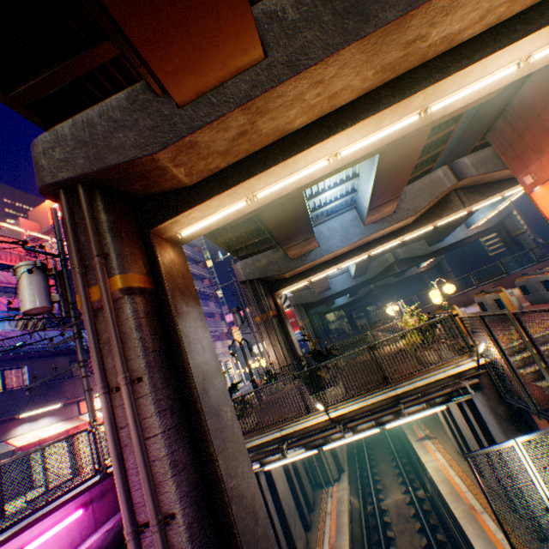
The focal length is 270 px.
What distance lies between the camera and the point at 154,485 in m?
5.00

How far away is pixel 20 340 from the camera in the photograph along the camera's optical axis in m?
15.4

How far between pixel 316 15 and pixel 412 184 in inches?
600

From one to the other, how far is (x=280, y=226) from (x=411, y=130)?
283 inches

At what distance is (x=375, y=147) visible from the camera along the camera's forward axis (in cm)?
770

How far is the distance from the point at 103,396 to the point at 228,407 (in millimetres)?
2985

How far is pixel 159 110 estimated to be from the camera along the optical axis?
6.13 meters

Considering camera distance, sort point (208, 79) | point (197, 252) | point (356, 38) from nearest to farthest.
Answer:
point (356, 38)
point (208, 79)
point (197, 252)

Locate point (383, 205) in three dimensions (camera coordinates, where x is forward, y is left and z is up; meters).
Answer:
(16.53, -6.59, 4.16)

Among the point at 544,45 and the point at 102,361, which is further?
the point at 544,45

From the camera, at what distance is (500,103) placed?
45.7 feet

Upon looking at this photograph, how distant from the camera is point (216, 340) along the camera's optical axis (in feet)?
140

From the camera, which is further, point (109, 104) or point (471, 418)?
point (471, 418)

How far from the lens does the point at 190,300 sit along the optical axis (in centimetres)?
773

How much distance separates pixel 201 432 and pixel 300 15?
29.9ft

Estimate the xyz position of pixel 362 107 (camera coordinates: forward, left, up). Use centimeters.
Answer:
(656, -210, 399)

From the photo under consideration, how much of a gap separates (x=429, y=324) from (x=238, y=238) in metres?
12.0

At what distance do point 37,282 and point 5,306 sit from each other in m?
12.8

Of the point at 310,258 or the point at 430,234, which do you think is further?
the point at 430,234

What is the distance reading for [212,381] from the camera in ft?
22.9

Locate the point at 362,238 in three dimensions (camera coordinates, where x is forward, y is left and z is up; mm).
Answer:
(18484, -5921, 2455)

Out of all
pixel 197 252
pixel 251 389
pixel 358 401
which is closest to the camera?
pixel 358 401

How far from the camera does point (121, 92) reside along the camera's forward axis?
22.9 ft
